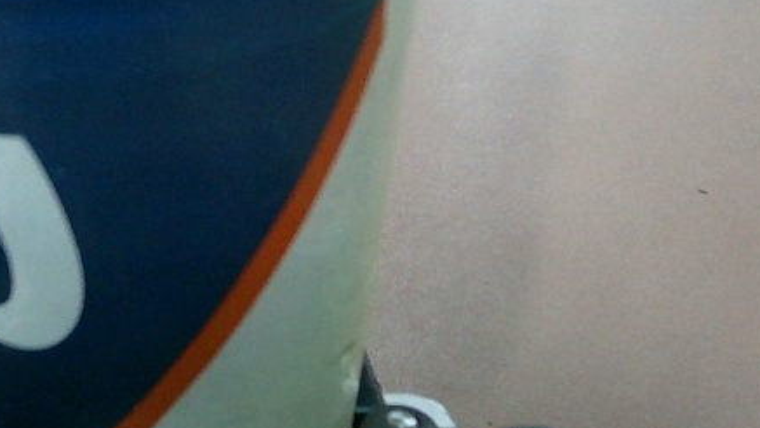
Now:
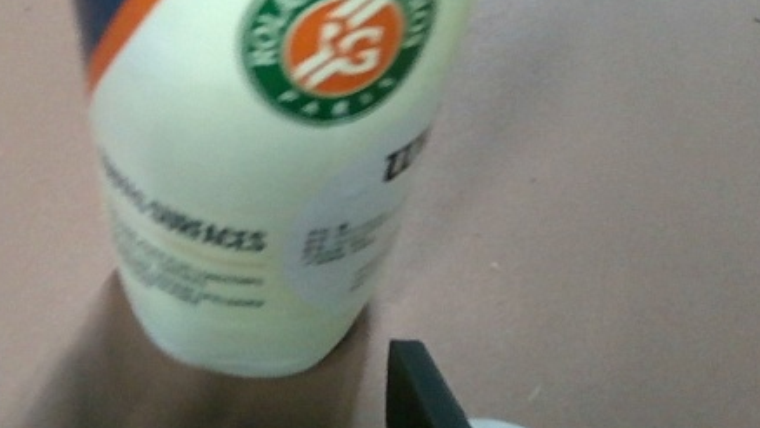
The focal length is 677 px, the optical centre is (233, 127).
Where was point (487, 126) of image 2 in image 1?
[435, 356]
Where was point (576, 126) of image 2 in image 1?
[524, 344]
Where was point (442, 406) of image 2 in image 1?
on the gripper
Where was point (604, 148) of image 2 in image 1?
[553, 369]
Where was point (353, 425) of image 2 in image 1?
out of view
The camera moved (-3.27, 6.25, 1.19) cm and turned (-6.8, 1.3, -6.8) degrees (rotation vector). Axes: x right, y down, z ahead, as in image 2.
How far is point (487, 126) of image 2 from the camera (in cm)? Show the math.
Same point in image 1: (435, 356)
Lens distortion: small
Without the rotation = (435, 356) rotated by (6.8, -1.3, 6.8) degrees = (389, 289)
Parallax in y = 289 - 126 = 163 px
Pixels from centre = 289 - 127 = 162 px
Depth = (focal length * move down - pixels from centre * move ahead) / parallax = (677 * 6.25 - 162 * 1.19) / 163 = (4231.25 - 192.78) / 163 = 4038.47 / 163 = 24.8 cm
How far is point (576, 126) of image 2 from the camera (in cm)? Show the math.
Same point in image 1: (524, 344)
Lens distortion: small
Without the rotation = (524, 344) rotated by (6.8, -1.3, 6.8) degrees = (475, 287)
Parallax in y = 287 - 126 = 161 px
Pixels from centre = 287 - 127 = 160 px
Depth = (focal length * move down - pixels from centre * move ahead) / parallax = (677 * 6.25 - 160 * 1.19) / 161 = (4231.25 - 190.4) / 161 = 4040.85 / 161 = 25.1 cm
